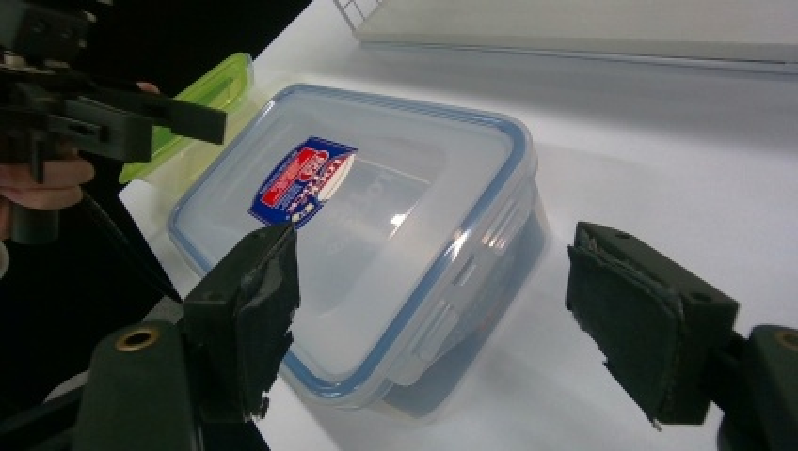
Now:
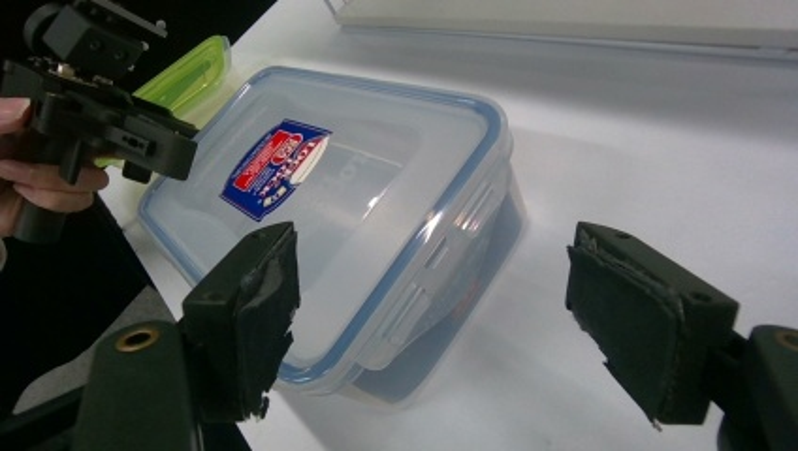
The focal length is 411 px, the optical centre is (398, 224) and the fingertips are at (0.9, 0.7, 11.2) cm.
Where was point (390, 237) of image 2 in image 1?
[418, 254]
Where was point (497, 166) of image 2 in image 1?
[523, 184]
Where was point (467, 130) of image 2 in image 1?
[493, 148]
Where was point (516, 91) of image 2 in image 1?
[536, 105]
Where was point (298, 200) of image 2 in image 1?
[326, 216]
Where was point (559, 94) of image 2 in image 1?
[580, 110]
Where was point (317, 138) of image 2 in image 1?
[343, 155]
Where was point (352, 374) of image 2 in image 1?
[382, 390]
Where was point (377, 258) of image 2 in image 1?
[405, 275]
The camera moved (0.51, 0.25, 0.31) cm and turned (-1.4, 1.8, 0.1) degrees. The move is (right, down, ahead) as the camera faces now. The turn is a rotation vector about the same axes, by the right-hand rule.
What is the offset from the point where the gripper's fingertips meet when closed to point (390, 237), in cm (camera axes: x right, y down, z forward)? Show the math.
In image 1: (418, 254)
Lens distortion: small
Without the rotation = (418, 254) rotated by (1.4, -1.8, -0.1) degrees = (405, 244)
Parallax in x = 405 − 390 = 15 px
Pixels from centre = 405 − 398 = 7 px
Depth = (focal length × move right − pixels from centre × move ahead) / parallax = (411 × 0.51 − 7 × 0.31) / 15 = (209.61 − 2.17) / 15 = 207.44 / 15 = 13.8 cm
Right of the camera = (x − centre x) × depth / focal length = (390 − 398) × 13.8 / 411 = -0.3 cm
Down from the camera = (y − centre y) × depth / focal length = (237 − 224) × 13.8 / 411 = 0.4 cm
Offset = (right, down, depth) − fingertips = (-0.3, 0.4, 13.8) − (0.9, 0.7, 11.2) = (-1.2, -0.3, 2.6) cm
Would closing now pinch that exact spot? no
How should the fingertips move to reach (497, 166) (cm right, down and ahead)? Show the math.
In image 1: (523, 184)
Lens distortion: small
Without the rotation = (523, 184) rotated by (1.4, -1.8, -0.1) degrees = (509, 174)
Parallax in x = 509 − 497 = 12 px
Pixels from centre = 509 − 398 = 111 px
Depth = (focal length × move right − pixels from centre × move ahead) / parallax = (411 × 0.51 − 111 × 0.31) / 12 = (209.61 − 34.41) / 12 = 175.2 / 12 = 14.6 cm
Right of the camera = (x − centre x) × depth / focal length = (497 − 398) × 14.6 / 411 = 3.5 cm
Down from the camera = (y − centre y) × depth / focal length = (166 − 224) × 14.6 / 411 = -2.1 cm
Offset = (right, down, depth) − fingertips = (3.5, -2.1, 14.6) − (0.9, 0.7, 11.2) = (2.6, -2.8, 3.4) cm
Would closing now pinch that exact spot? no
